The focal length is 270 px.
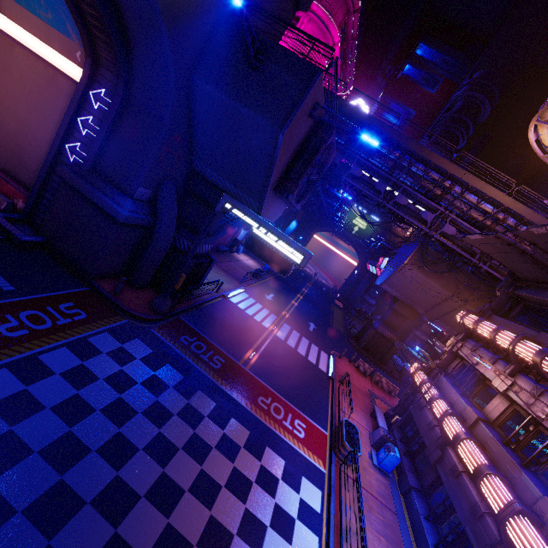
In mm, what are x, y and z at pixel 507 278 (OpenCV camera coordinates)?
(14277, 288, 16766)

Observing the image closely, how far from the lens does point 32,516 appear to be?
5844 mm

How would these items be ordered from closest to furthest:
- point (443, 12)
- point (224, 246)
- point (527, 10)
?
1. point (224, 246)
2. point (527, 10)
3. point (443, 12)

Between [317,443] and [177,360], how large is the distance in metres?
7.90

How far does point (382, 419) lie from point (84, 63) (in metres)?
25.5

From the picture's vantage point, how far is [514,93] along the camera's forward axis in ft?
211

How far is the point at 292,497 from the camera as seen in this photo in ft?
32.8

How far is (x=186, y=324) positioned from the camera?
51.3 feet

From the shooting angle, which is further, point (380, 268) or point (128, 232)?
point (380, 268)

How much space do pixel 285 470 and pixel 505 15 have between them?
91.8m

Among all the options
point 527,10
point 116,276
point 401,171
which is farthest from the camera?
point 527,10

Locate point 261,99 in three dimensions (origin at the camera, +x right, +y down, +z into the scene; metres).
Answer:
(-0.51, -7.16, 11.27)

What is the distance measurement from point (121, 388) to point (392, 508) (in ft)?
42.1

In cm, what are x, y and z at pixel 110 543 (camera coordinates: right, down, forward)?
(-369, 609, 620)

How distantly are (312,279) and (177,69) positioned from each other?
5262cm

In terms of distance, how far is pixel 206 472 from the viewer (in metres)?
8.93

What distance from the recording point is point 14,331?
920cm

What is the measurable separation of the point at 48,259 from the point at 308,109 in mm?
14183

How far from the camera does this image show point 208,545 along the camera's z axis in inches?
285

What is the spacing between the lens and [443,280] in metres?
28.3

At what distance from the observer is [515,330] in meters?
14.0

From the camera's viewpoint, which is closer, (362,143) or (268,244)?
(268,244)

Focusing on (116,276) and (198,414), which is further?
(116,276)
